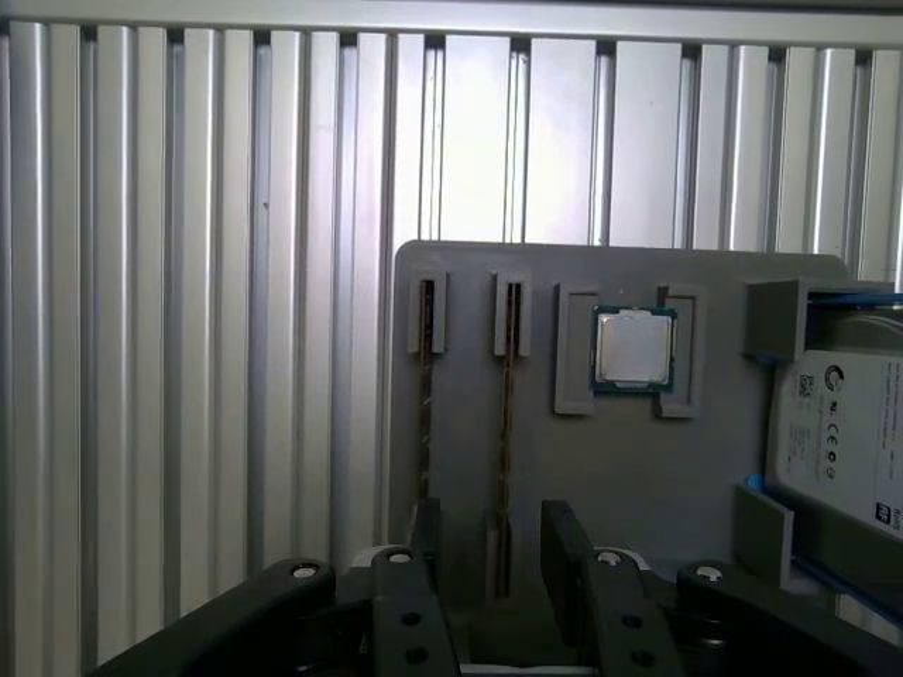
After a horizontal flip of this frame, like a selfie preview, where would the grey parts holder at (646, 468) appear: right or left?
left

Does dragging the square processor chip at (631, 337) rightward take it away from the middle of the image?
yes

